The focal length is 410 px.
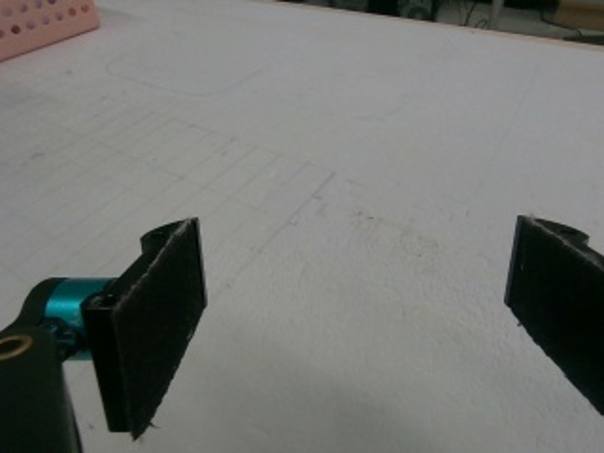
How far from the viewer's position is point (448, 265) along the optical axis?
18.2 centimetres

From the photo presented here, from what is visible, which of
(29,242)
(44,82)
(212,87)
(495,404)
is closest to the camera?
(495,404)

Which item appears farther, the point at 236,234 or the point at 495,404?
the point at 236,234

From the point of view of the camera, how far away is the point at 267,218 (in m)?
0.213

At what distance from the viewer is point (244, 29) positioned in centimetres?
43.0

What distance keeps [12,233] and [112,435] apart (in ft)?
0.446

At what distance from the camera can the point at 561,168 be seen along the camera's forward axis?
22.6 cm

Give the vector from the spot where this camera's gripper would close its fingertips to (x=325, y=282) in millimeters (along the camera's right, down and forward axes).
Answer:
(-1, 18, 68)

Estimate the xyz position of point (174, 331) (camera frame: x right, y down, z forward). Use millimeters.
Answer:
(-26, 21, 83)

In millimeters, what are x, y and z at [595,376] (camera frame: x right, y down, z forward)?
(52, 27, 71)

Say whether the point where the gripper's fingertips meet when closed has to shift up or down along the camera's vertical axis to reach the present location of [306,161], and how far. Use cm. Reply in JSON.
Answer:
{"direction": "up", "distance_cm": 4.6}

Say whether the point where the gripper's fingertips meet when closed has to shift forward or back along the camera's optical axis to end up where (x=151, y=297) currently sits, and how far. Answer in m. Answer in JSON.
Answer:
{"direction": "back", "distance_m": 0.038}

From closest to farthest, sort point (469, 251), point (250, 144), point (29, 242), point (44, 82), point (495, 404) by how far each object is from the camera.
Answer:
point (495, 404) → point (469, 251) → point (29, 242) → point (250, 144) → point (44, 82)

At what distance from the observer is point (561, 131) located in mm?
255

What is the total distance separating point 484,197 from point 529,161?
47 mm

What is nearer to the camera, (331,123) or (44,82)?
(331,123)

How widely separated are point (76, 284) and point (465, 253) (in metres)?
0.160

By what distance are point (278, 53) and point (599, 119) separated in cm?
26.0

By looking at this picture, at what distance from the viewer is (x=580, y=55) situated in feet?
1.100

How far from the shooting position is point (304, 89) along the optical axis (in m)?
0.317

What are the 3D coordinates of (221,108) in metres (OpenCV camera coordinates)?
(-0.059, -0.087, 0.303)

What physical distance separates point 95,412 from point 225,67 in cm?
29.8

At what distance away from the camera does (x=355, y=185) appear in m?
0.227

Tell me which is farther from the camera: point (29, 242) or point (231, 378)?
point (29, 242)

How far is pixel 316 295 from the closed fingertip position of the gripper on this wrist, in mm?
67

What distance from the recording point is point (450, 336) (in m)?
0.156
